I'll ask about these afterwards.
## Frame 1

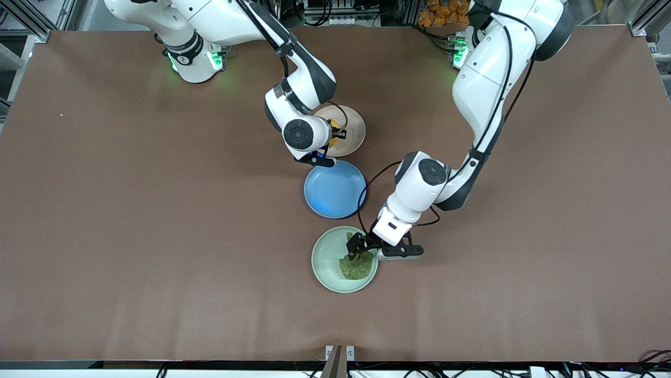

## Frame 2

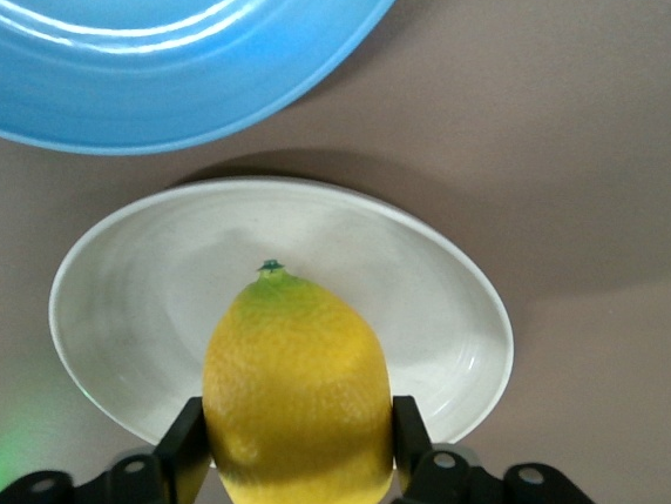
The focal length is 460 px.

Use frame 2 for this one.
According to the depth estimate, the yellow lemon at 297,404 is 0.12 m from the camera.
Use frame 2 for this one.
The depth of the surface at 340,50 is 0.11 m.
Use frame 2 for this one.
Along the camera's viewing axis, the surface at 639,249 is 0.18 m out.
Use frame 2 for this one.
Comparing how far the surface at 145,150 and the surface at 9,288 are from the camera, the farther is the surface at 9,288.
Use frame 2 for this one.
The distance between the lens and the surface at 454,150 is 0.16 m.
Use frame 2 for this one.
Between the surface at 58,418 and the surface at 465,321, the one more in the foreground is the surface at 465,321.
